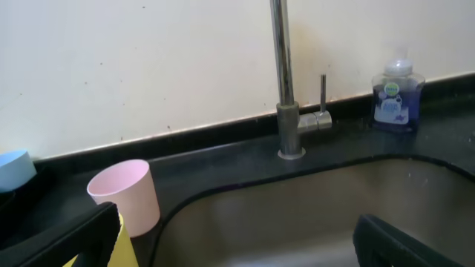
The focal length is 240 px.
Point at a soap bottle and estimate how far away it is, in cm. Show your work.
Position in the image: (398, 84)
Edges: (391, 130), (402, 56)
Size in the image = √((402 − 391)² + (130 − 56)²) = 75 px
Real size ≈ 13.1 cm
Distance = focal length × real size ÷ size in the image = 240 × 13.1 ÷ 75 = 41.9 cm
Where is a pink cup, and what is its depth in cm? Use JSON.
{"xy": [132, 191], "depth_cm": 29.4}
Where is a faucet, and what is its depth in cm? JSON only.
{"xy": [295, 124], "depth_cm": 39.9}
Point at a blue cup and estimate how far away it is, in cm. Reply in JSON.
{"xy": [17, 167], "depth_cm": 42.9}
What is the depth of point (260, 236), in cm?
32.5
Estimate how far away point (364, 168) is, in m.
0.39
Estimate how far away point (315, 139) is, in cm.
46.5
